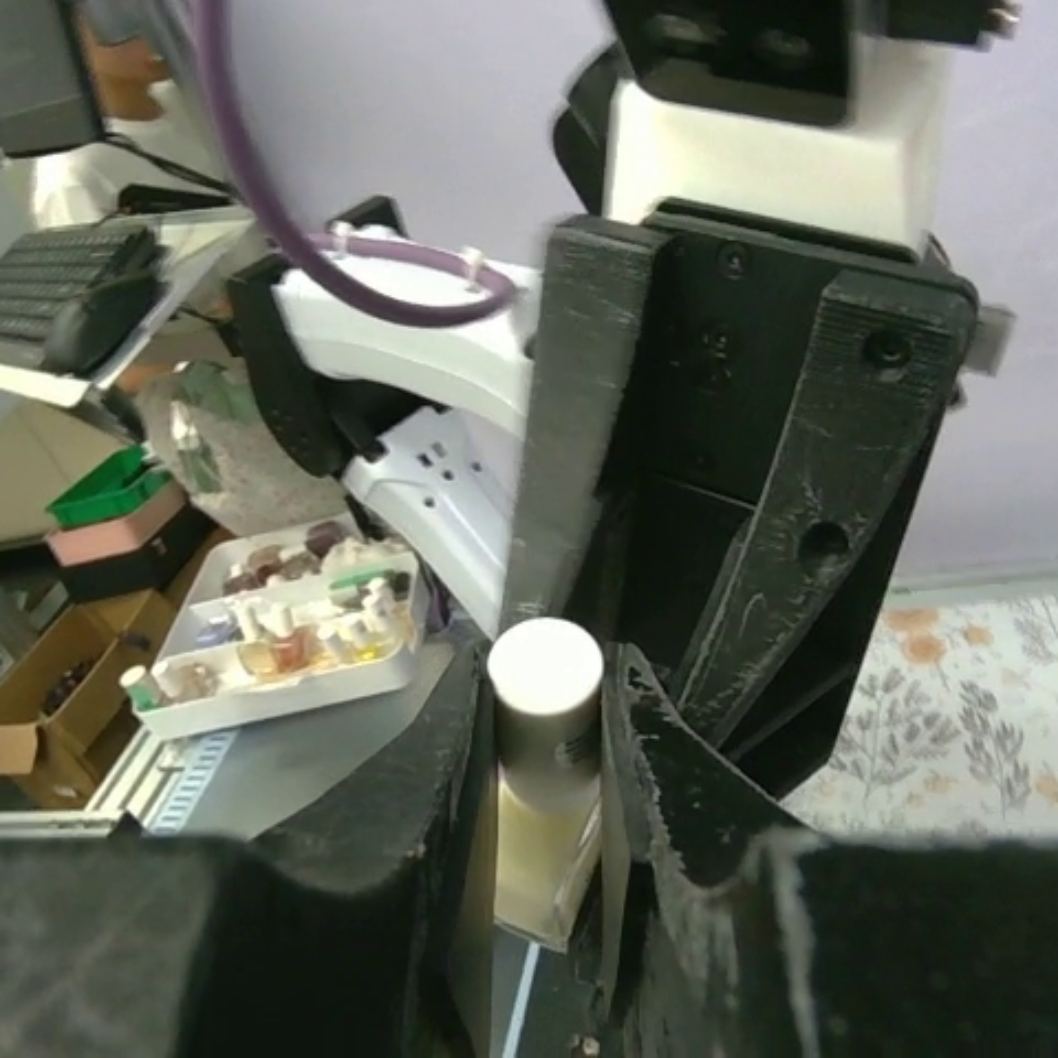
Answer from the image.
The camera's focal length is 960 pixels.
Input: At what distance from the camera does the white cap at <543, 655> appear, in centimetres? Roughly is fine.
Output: About 13 cm
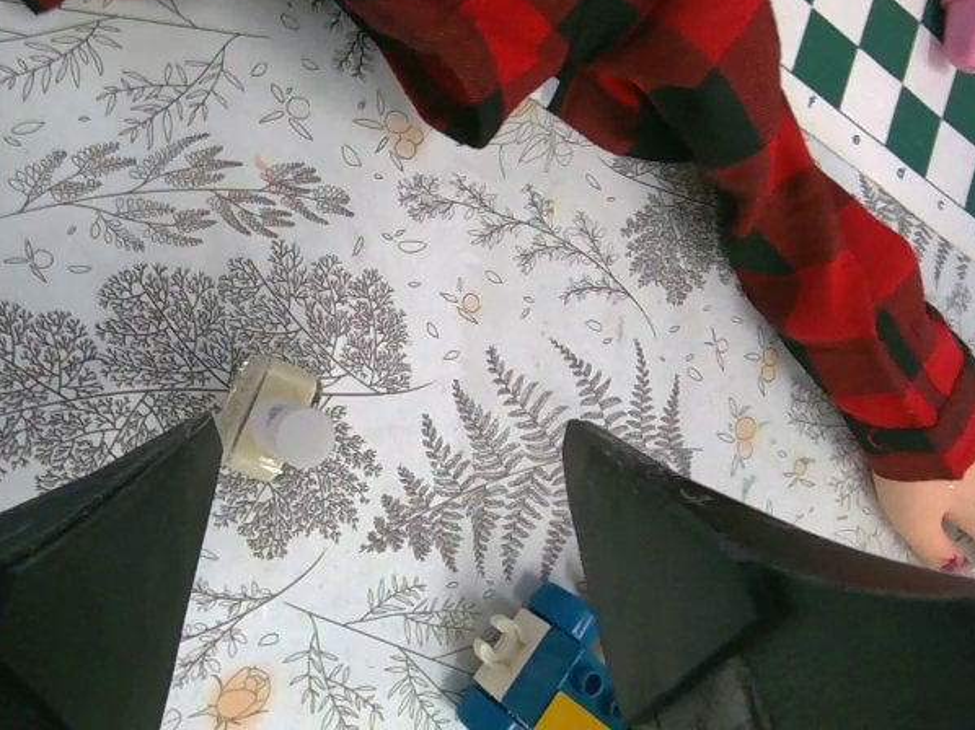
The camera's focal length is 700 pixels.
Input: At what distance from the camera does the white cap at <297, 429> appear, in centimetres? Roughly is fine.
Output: About 18 cm
